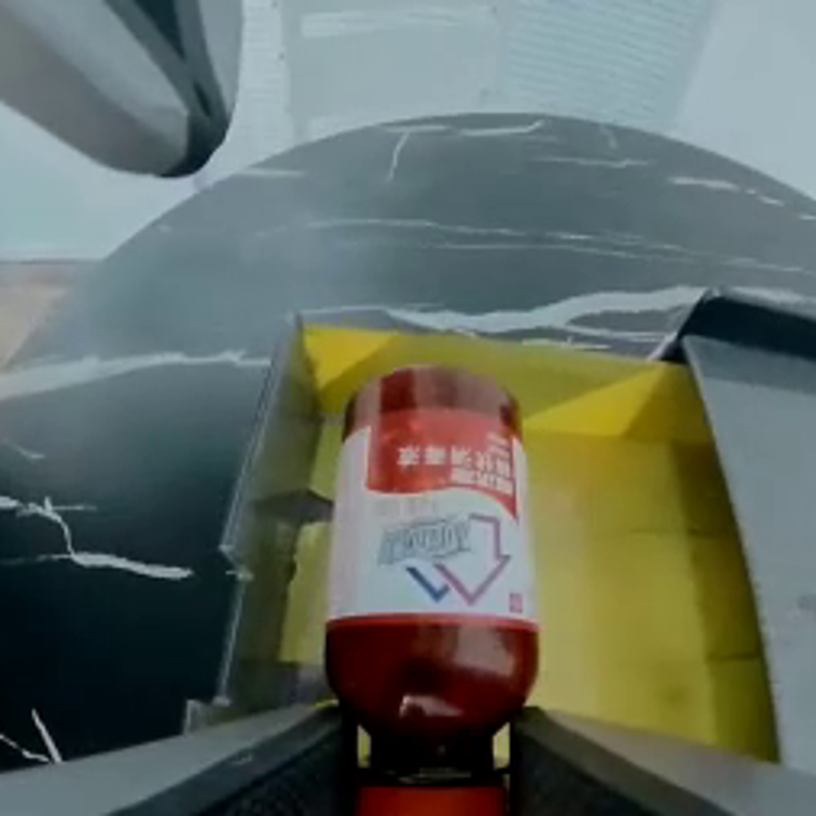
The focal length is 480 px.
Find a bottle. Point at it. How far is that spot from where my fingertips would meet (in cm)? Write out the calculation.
Where the fingertips would meet: pixel (414, 698), depth: about 10.7 cm
Bottle: pixel (433, 617), depth: about 9.7 cm
Forward = object depth - fingertip depth = 9.7 - 10.7 = -1.0 cm
Right of the fingertips: about 0.5 cm
Down from the fingertips: about -2.3 cm
Total distance = sqrt(forward^2 + right^2 + down^2) = sqrt((-1.0)^2 + 0.5^2 + (-2.3)^2) = 2.6 cm
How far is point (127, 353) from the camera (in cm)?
20.4
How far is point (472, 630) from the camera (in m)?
0.10
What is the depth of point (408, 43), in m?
0.54
